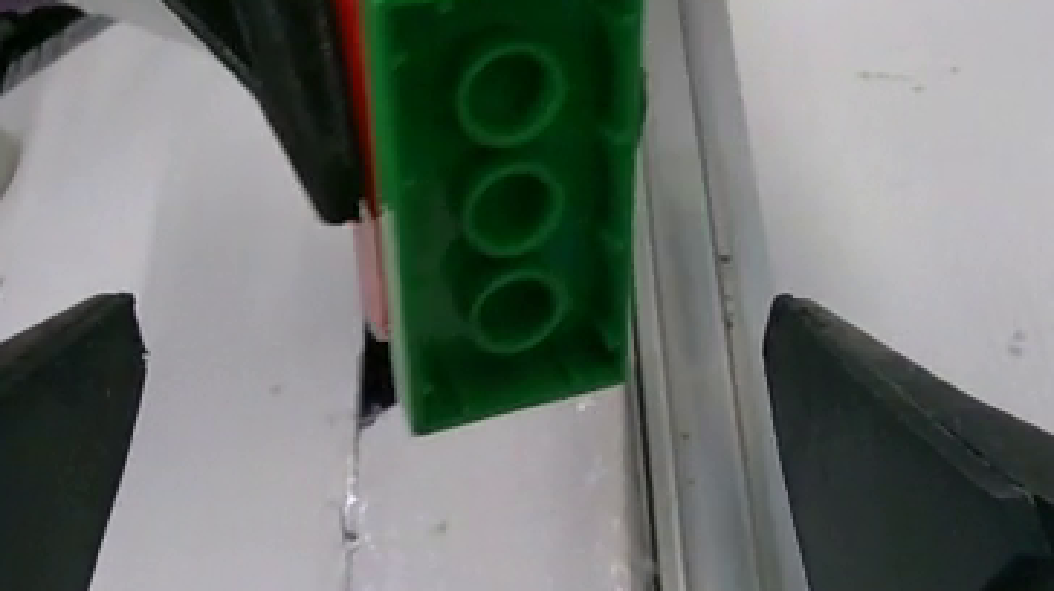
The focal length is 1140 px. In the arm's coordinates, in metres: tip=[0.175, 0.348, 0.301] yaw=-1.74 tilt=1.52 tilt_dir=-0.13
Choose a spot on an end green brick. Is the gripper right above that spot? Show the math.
End green brick: at (508, 183)
Going straight down, the gripper lands at: (450, 320)
Error right in the image ≈ 0.016 m
Error up in the image ≈ 0.010 m
Image right, in the arm's axes = (cos(yaw), sin(yaw)) = (cos(-1.74), sin(-1.74)) = (-0.168, -0.986)
Image up, in the arm's axes = (-sin(yaw), cos(yaw)) = (0.986, -0.168)
Move = error right × image right + error up × image up = 0.016 × (-0.168, -0.986) + 0.010 × (0.986, -0.168) = (0.007, -0.017) m
Target = tip + move = (0.175, 0.348) + (0.007, -0.017) = (0.182, 0.331) m
Length of the move = √(0.007² + (-0.017)²) = 0.018 m
Lined up (within 0.02 m)? 0.018 < 0.02, so yes
